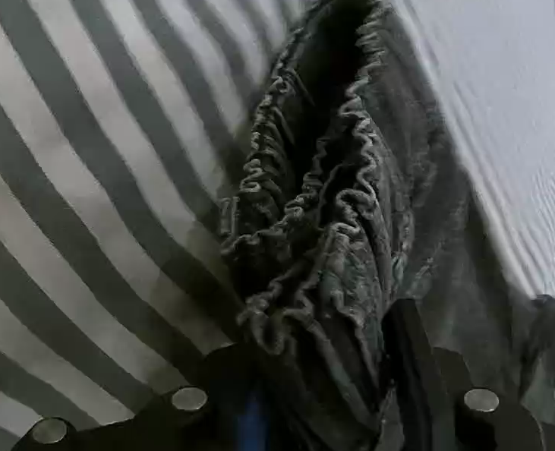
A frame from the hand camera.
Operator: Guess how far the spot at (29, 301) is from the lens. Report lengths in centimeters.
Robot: 8.7 centimeters
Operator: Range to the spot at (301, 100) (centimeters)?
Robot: 13.4 centimeters
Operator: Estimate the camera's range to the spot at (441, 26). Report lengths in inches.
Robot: 9.3 inches
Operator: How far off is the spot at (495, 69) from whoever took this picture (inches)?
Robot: 12.1 inches
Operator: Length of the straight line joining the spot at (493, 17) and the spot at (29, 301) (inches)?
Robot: 14.8 inches
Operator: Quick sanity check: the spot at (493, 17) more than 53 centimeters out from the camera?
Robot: no
